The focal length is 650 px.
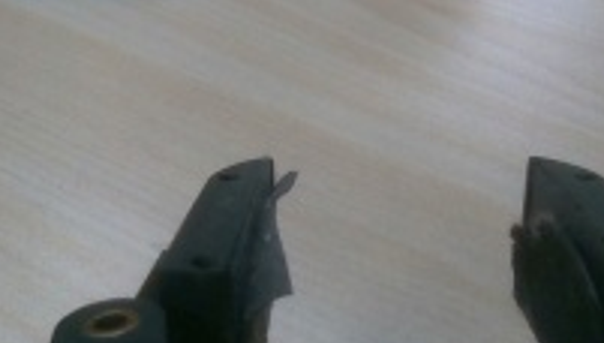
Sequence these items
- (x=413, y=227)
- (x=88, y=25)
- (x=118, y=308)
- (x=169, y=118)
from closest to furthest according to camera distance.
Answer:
(x=118, y=308)
(x=413, y=227)
(x=169, y=118)
(x=88, y=25)

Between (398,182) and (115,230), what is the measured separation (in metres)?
0.068

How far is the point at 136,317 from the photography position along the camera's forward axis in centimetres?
6.9

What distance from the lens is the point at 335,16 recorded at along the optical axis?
0.654 ft

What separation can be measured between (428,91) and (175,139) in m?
0.069

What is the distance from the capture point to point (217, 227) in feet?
0.269

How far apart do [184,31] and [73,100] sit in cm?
3.9

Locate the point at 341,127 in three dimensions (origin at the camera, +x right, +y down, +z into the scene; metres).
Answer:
(0.011, -0.011, 0.172)

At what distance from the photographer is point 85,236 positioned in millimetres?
154

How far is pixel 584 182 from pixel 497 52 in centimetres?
10.7

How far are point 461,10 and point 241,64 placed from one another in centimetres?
7.0

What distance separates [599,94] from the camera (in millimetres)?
177

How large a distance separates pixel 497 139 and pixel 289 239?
61 mm

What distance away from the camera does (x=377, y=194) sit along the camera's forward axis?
159 mm

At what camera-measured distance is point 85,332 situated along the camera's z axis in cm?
6.8

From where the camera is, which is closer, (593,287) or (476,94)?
(593,287)

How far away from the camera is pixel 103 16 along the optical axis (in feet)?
0.662

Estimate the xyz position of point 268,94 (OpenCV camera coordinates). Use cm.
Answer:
(-0.9, -2.1, 18.0)

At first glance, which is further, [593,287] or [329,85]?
[329,85]

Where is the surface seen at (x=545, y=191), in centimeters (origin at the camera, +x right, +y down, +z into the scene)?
(3.6, 0.3, 9.3)

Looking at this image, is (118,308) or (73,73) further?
(73,73)

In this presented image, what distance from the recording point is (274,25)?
0.197m

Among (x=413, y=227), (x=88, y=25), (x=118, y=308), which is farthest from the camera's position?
(x=88, y=25)
